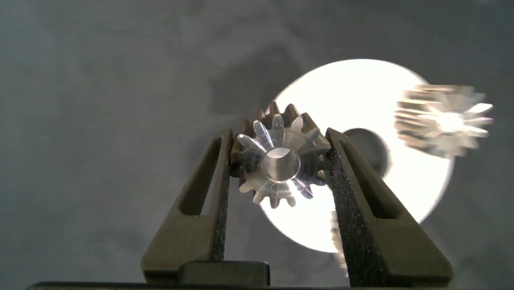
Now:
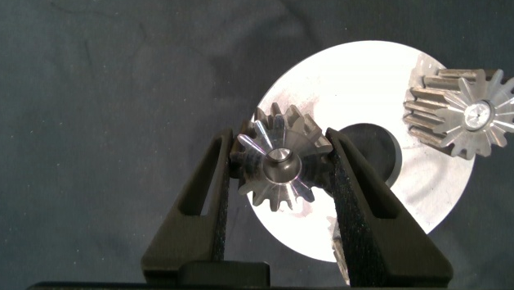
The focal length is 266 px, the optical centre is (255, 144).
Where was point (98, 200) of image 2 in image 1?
[118, 197]
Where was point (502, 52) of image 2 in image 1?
[472, 69]
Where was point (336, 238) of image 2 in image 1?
[335, 230]
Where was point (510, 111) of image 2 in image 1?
[477, 119]
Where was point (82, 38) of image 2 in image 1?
[111, 50]
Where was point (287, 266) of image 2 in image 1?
[289, 258]
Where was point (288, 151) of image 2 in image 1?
moved
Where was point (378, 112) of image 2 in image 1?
[370, 118]
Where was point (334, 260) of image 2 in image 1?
[332, 251]
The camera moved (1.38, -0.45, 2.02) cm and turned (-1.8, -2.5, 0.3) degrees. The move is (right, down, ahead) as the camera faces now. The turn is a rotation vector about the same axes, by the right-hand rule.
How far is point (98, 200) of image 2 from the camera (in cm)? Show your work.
Match in image 1: (118, 197)
Lens distortion: small
Without the rotation = (118, 197) rotated by (1.8, 2.5, -0.3) degrees = (133, 188)
Shift in x = 133 - 98 = 35 px
Pixels from centre = 133 - 255 = -122 px
Depth = (focal length * move right - pixels from centre * move ahead) / shift = (266 * 1.38 - (-122) * 2.02) / 35 = (367.08 - (-246.44)) / 35 = 613.52 / 35 = 17.5 cm
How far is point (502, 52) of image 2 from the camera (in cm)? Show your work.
Match in image 1: (472, 69)
Lens distortion: small
Without the rotation = (472, 69) rotated by (1.8, 2.5, -0.3) degrees = (494, 56)
Shift in x = 494 - 502 = -8 px, too small to triangulate
Depth: about 15.2 cm
